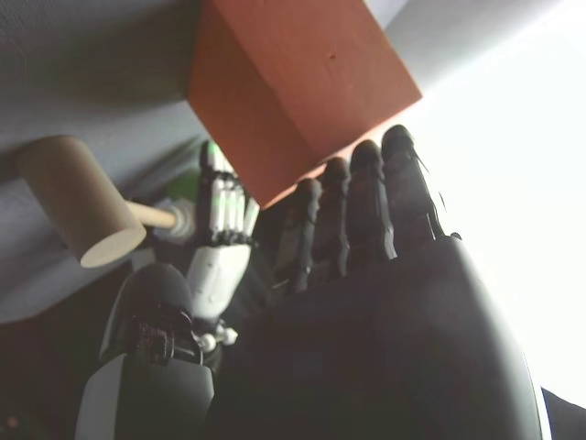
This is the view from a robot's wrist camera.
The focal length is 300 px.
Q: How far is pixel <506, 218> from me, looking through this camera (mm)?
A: 574 mm
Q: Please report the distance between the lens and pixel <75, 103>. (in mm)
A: 165 mm
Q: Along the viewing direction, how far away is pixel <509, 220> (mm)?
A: 575 mm
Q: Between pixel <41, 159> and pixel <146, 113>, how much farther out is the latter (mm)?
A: 49 mm
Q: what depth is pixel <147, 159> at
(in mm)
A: 294 mm
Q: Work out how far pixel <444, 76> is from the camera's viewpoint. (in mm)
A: 470 mm
